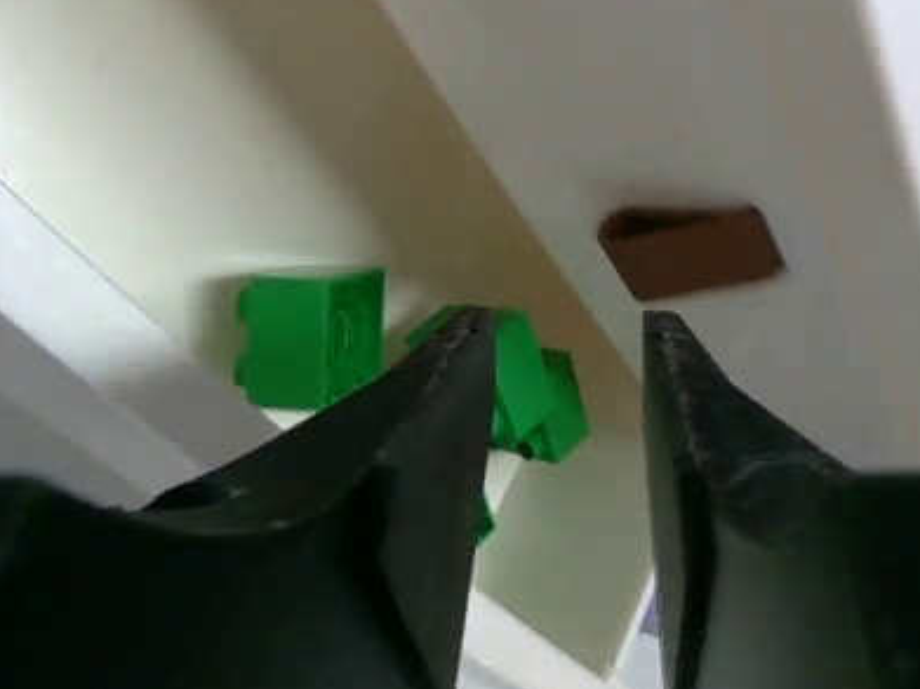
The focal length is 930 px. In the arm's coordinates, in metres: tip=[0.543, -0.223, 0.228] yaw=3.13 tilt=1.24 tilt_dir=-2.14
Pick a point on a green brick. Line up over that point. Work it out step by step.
Green brick: at (311, 320)
Where the gripper would land: (153, 308)
Error right in the picture: about 0.021 m
Error up in the picture: about -0.003 m
Picture right, in the arm's axes = (cos(yaw), sin(yaw)) = (cos(3.13), sin(3.13)) = (-1.000, 0.012)
Picture up, in the arm's axes = (-sin(yaw), cos(yaw)) = (-0.012, -1.000)
Move = error right * picture right + error up * picture up = 0.021 * (-1.000, 0.012) + (-0.003) * (-0.012, -1.000) = (-0.021, 0.003) m
Goal = tip + move = (0.543, -0.223) + (-0.021, 0.003) = (0.522, -0.220) m
Distance to move = sqrt((-0.021)^2 + 0.003^2) = 0.021 m
Lined up to begin with (within 0.02 m)? 0.021 >= 0.02, so no
